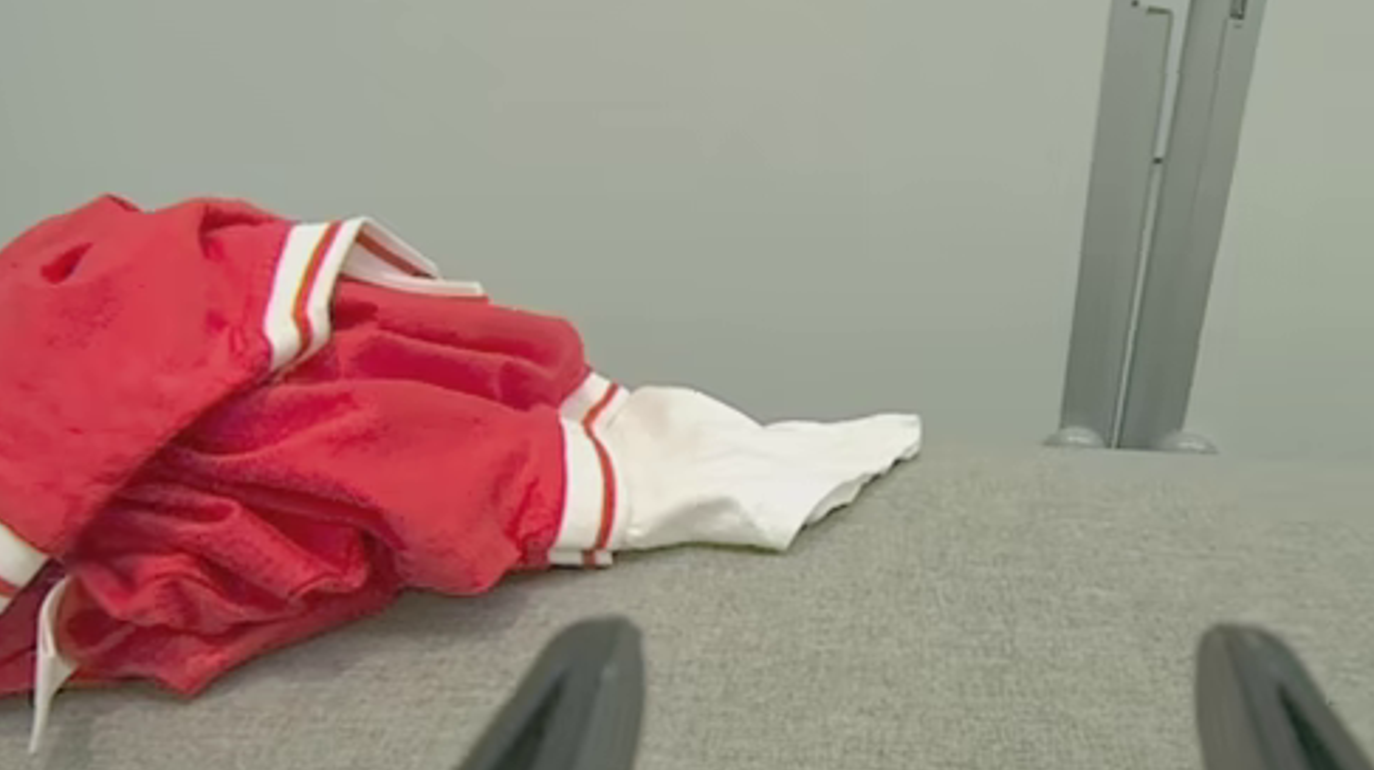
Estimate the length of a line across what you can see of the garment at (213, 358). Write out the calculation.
Real span ≈ 10.9 cm
Opposite edges: (176, 205), (281, 641)
Apparent span = √((281 − 176)² + (641 − 205)²) = 448 px
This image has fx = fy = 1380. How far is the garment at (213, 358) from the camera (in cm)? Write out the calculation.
Distance = focal length × real span ÷ apparent span = 1380 × 10.9 ÷ 448 = 33.6 cm
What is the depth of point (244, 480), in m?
0.31
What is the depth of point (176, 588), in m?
0.31
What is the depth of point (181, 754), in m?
0.30
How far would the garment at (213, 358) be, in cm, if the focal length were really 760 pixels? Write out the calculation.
Distance = focal length × real span ÷ apparent span = 760 × 10.9 ÷ 448 = 18.5 cm
